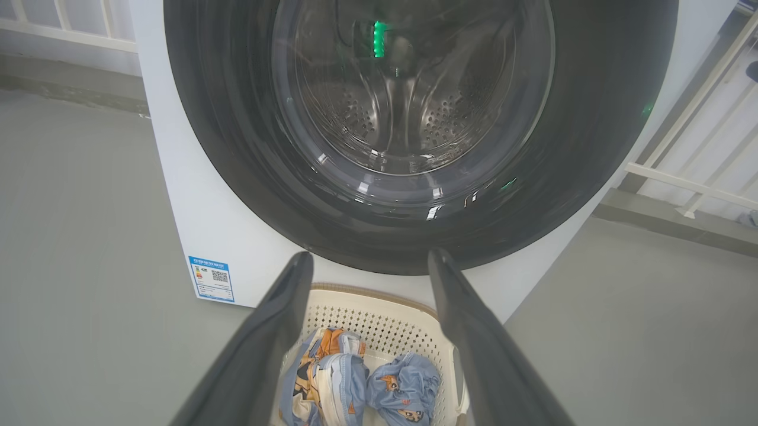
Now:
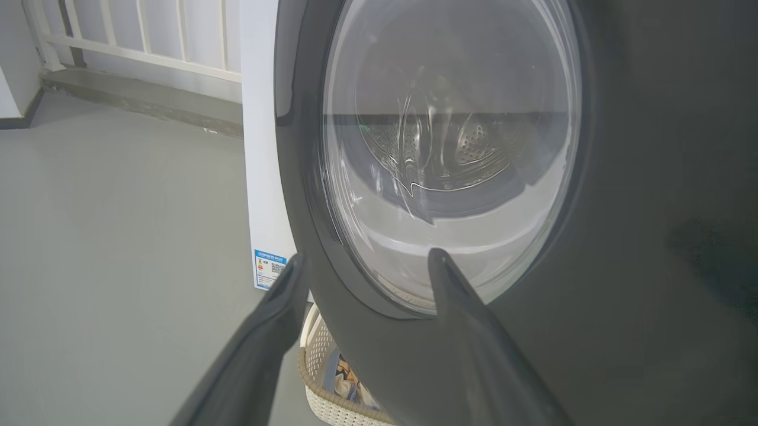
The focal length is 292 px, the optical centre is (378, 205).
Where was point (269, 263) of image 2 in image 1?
[209, 270]
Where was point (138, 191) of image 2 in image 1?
[58, 192]
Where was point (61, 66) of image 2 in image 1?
out of view
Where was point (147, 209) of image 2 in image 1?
[68, 213]
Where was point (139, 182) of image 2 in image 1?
[59, 181]
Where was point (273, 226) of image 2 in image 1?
[207, 228]
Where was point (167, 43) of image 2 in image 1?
[91, 17]
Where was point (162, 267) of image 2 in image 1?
[84, 281]
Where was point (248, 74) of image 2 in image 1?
[147, 38]
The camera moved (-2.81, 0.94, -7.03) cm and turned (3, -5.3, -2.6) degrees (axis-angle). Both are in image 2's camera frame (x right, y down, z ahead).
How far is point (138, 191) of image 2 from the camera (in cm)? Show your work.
Match in image 1: (58, 192)
Lens distortion: too large to triangulate
Depth ≈ 80.5 cm
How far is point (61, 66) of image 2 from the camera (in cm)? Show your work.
Match in image 1: out of view, so can't triangulate
Depth ≈ 109.0 cm
